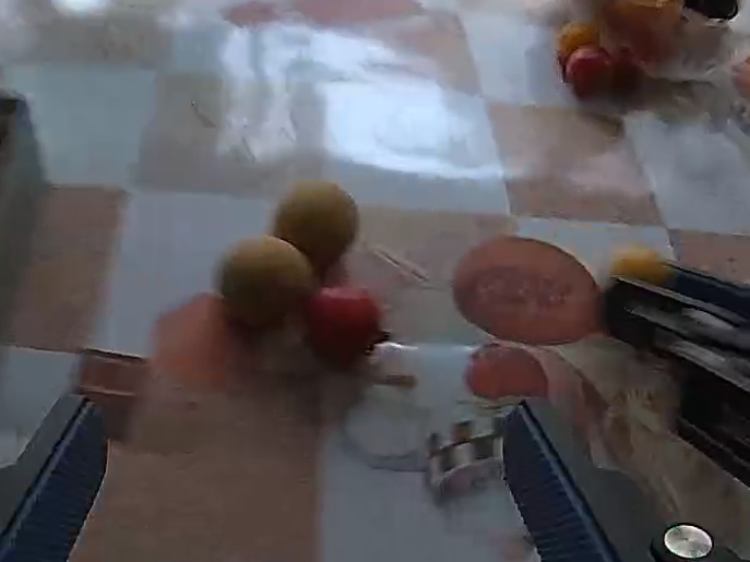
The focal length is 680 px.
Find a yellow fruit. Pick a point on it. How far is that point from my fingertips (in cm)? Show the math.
Where the fingertips would meet: pixel (301, 403), depth ≈ 13.1 cm
Yellow fruit: pixel (317, 213), depth ≈ 19.6 cm
Forward = object depth − fingertip depth = 19.6 − 13.1 = 6.5 cm
Right of the fingertips ≈ 0.4 cm
Down from the fingertips ≈ -3.9 cm
Straight-line distance = √(forward² + right² + down²) = √(6.5² + 0.4² + (-3.9)²) = 7.6 cm
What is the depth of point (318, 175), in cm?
23.4
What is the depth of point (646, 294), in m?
0.175
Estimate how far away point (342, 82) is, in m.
0.267
